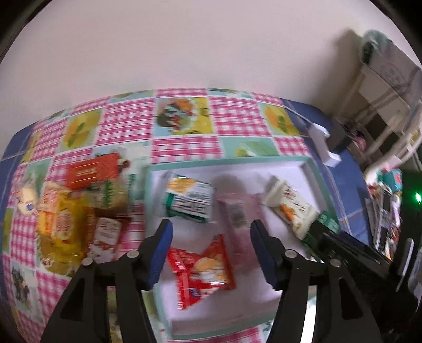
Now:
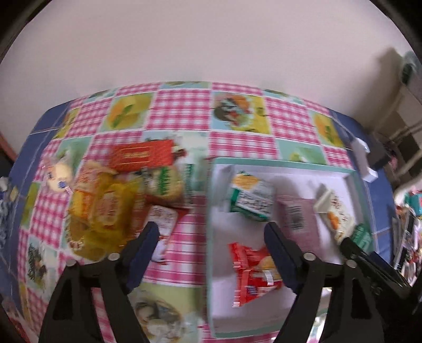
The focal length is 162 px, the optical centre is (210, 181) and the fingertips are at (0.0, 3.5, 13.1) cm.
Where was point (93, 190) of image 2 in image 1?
[53, 209]
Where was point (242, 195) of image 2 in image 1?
[178, 198]
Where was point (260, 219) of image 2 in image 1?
[199, 220]
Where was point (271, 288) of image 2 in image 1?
[213, 289]
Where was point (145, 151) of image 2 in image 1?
[94, 167]
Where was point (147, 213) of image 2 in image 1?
[96, 225]
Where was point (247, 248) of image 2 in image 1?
[181, 251]
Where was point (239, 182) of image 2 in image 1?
[175, 186]
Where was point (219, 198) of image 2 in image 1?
[158, 204]
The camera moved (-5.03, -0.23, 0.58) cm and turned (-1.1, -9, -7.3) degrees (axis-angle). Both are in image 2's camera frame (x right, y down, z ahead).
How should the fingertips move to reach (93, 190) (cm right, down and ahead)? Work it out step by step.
Match in image 1: (53, 209)
Lens distortion: too large to triangulate
Estimated depth ≈ 18.5 cm
Right of the camera ≈ -16.4 cm
Down from the camera ≈ 1.3 cm
Offset = (right, down, depth) − fingertips = (-16.4, 1.3, 18.5) − (0.0, 3.5, 13.1) = (-16.4, -2.2, 5.4) cm
Between the fingers? no
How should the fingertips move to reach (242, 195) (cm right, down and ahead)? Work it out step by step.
Match in image 1: (178, 198)
Lens distortion: small
Without the rotation = (178, 198) rotated by (1.1, 9, 7.3) degrees = (202, 192)
Parallax in x = 202 − 242 = -40 px
Pixels from centre = 202 − 210 = -8 px
Depth = (focal length × move right − pixels from centre × move ahead) / parallax = (162 × (-5.03) − (-8) × 0.58) / (-40) = (-814.86 − (-4.64)) / (-40) = -810.22 / (-40) = 20.3 cm
Right of the camera = (x − centre x) × depth / focal length = (242 − 210) × 20.3 / 162 = 4.0 cm
Down from the camera = (y − centre y) × depth / focal length = (195 − 181) × 20.3 / 162 = 1.8 cm
Offset = (right, down, depth) − fingertips = (4.0, 1.8, 20.3) − (0.0, 3.5, 13.1) = (4.0, -1.7, 7.2) cm
Between the fingers? no
